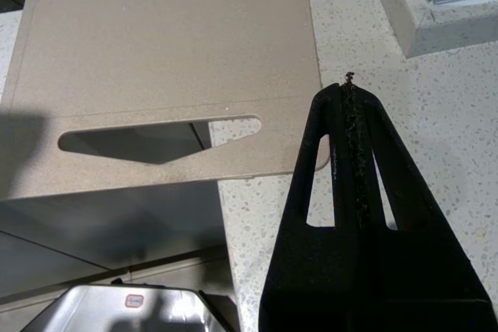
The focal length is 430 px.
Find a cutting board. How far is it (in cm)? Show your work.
Location: (158, 39)
Edge pixels: (16, 37), (313, 37)
Apparent size = 313 - 16 = 297 px
Actual size: about 25.0 cm
Depth = focal length * actual size / apparent size = 430 * 25.0 / 297 = 36.2 cm
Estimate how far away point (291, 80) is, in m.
0.34
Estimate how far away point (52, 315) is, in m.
0.80
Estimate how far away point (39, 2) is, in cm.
37.2
